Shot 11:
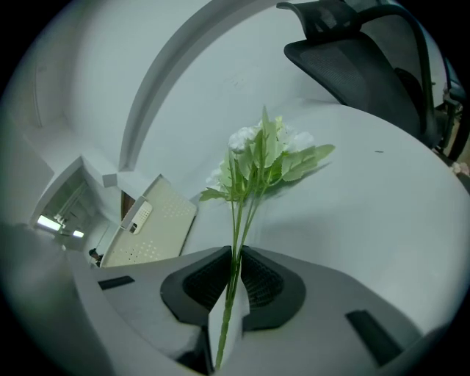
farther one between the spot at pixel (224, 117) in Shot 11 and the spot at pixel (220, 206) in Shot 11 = The spot at pixel (224, 117) in Shot 11.
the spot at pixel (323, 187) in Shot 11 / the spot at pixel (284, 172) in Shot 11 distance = 5 cm.
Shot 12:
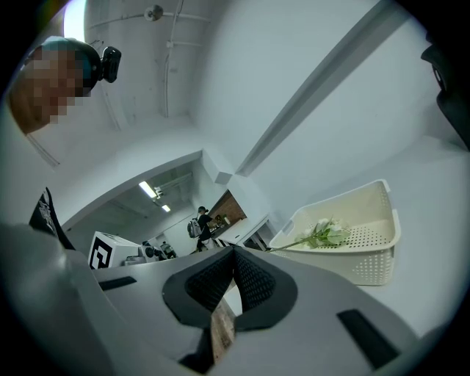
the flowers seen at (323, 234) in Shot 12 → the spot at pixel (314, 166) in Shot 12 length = 81 cm.
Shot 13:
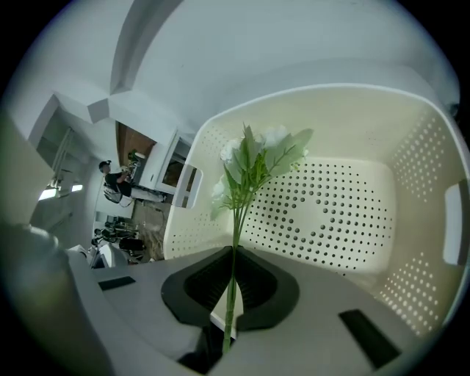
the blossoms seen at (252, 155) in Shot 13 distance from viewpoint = 13 cm.
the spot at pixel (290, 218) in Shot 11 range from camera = 12 cm.
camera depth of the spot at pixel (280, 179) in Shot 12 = 123 cm.
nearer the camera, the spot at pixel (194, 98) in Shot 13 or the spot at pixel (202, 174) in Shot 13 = The spot at pixel (202, 174) in Shot 13.
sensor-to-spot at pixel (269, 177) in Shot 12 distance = 135 cm.
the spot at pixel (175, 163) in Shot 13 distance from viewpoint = 214 cm.
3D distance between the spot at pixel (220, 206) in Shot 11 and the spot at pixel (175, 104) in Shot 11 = 89 cm.
